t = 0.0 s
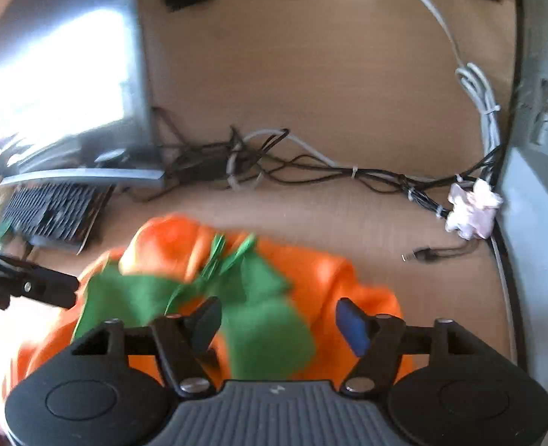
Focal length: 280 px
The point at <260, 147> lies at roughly 460 mm from the camera.
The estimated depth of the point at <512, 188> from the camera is 239 mm.
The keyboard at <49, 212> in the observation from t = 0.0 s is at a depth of 392 mm.
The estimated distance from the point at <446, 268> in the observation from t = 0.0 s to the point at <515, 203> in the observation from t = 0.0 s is 115 mm.
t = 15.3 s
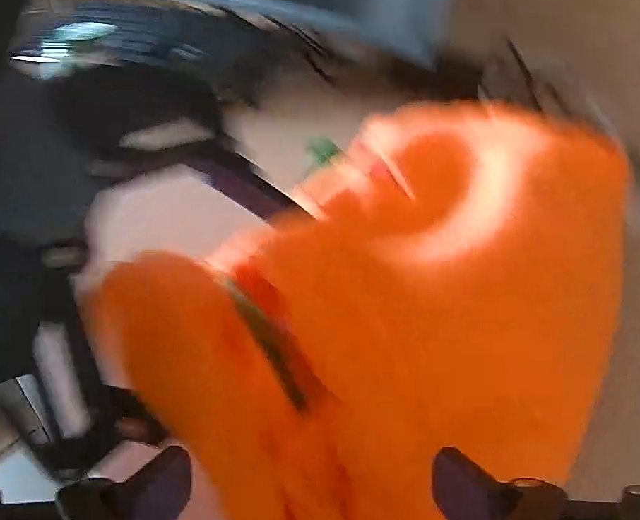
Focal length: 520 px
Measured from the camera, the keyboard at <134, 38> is 548 mm away.
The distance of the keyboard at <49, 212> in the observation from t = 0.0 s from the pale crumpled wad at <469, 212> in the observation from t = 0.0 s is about 655 mm.
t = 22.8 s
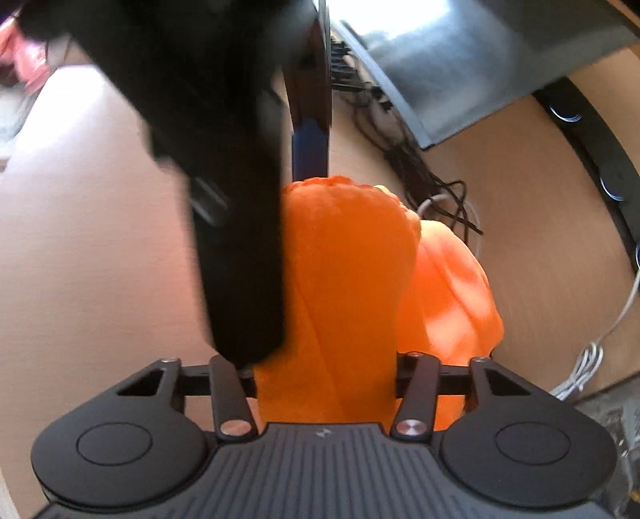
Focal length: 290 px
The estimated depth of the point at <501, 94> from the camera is 235 mm.
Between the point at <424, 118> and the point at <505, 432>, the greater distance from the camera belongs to the point at <424, 118>.
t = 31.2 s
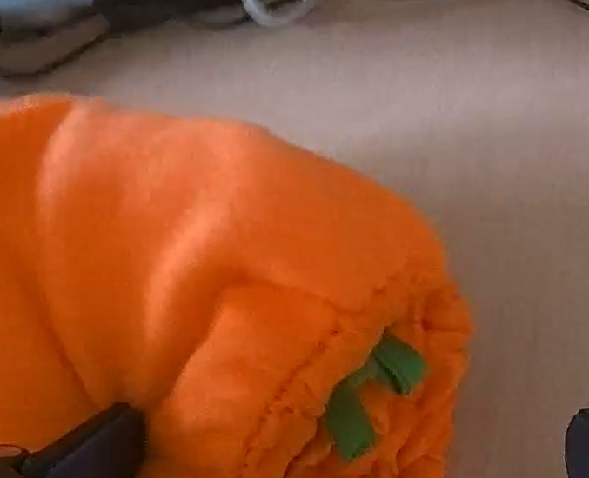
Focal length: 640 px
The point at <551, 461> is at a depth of 204 mm.
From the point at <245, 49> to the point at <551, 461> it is 301 mm.
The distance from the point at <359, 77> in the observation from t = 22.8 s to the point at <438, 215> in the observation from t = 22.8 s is 258 mm.
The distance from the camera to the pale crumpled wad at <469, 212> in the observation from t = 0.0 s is 289 mm.
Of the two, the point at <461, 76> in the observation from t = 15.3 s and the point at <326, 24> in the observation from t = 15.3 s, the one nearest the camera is the point at <326, 24> in the observation from t = 15.3 s.
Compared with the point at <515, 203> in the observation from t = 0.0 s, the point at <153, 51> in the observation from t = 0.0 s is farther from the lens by 180 mm.
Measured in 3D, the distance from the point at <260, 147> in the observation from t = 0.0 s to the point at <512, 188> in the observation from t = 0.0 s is 379 mm.
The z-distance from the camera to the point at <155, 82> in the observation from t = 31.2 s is 395 mm.
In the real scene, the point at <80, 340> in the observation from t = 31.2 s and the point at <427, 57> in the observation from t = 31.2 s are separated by 284 mm, point to point.
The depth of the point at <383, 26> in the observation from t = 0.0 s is 284 mm.
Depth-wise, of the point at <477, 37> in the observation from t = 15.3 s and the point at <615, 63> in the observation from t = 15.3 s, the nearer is the point at <615, 63> in the observation from t = 15.3 s.
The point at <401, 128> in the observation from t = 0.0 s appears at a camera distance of 371 mm.
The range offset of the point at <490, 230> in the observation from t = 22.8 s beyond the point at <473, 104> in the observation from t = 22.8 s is 174 mm.
